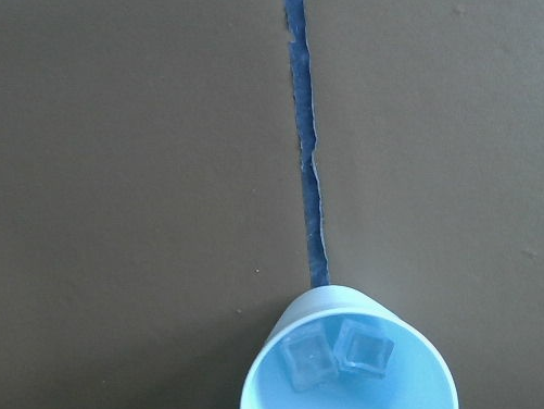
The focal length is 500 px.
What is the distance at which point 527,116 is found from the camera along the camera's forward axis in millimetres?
245

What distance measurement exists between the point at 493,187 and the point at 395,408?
11.7 cm

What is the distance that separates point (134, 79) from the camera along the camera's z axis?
0.25m

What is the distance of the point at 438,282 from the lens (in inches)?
9.94

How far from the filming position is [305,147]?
0.25 meters

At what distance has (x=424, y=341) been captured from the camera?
0.552 feet

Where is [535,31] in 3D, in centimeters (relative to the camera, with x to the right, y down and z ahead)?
(12.8, -8.4, 24.2)

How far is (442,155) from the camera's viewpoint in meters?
0.25

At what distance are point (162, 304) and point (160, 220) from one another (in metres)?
0.04

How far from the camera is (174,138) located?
10.05 inches

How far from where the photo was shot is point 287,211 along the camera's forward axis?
255 millimetres

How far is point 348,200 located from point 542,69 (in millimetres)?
114

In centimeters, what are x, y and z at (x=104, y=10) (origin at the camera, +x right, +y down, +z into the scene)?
(-8.3, -9.6, 25.3)

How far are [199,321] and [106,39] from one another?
5.88 inches

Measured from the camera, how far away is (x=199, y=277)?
0.851ft

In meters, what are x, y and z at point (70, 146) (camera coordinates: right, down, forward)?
(-0.102, -0.029, 0.259)

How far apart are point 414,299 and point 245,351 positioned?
0.09m

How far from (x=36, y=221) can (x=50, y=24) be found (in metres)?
0.10
